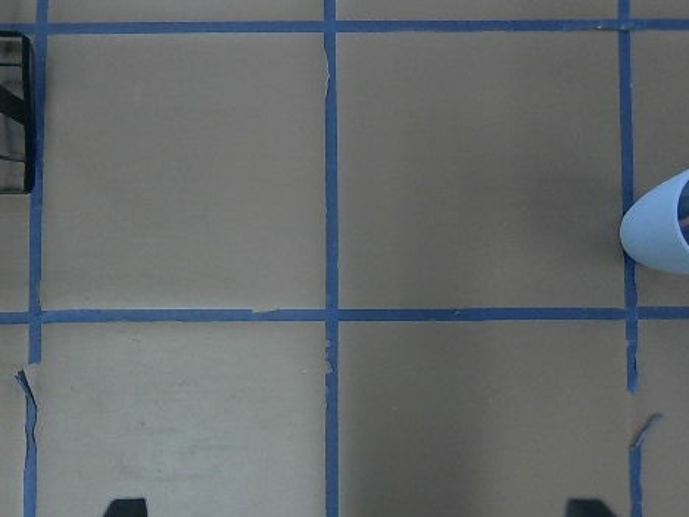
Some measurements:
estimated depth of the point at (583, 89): 576 mm.
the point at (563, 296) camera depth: 563 mm.
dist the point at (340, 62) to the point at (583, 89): 201 mm.
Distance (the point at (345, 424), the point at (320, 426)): 20 mm.
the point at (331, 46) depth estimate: 567 mm.
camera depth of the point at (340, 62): 566 mm.
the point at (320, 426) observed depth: 545 mm.
